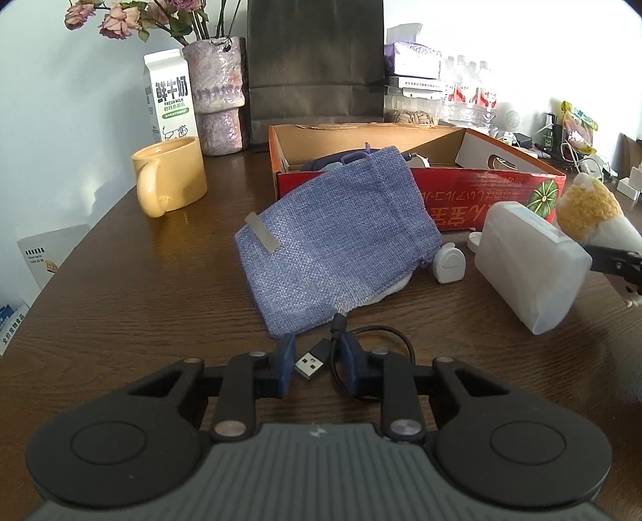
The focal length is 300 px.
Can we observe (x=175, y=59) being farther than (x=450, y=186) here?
Yes

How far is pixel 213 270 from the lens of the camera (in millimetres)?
239

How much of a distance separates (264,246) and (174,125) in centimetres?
40.0

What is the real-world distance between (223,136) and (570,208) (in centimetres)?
56.1

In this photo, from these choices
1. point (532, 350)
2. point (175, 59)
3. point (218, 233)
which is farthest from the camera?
point (175, 59)

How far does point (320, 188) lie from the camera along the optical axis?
0.210 m

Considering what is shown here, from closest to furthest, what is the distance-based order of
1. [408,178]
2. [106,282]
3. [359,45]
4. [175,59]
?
1. [408,178]
2. [106,282]
3. [175,59]
4. [359,45]

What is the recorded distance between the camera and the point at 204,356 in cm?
16.9

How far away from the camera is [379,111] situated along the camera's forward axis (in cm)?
51.0

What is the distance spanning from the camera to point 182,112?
1.443 feet

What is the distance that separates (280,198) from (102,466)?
8.07 inches

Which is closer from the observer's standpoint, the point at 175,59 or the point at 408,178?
the point at 408,178

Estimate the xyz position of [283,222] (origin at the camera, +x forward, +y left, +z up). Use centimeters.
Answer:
(20.8, 2.5, 3.2)

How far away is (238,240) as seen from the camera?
218mm

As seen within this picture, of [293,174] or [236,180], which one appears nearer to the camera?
[293,174]

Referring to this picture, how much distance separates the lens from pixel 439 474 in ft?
0.143

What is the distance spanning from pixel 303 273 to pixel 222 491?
0.530ft

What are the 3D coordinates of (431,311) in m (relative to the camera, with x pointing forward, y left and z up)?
(0.193, -0.077, -0.030)

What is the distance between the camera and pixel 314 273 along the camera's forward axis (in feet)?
0.645

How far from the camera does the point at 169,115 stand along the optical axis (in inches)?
16.77

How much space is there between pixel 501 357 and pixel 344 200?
152mm

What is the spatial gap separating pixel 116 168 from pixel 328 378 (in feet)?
2.532

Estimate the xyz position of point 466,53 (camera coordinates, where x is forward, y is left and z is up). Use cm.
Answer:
(52.1, -35.6, 51.9)
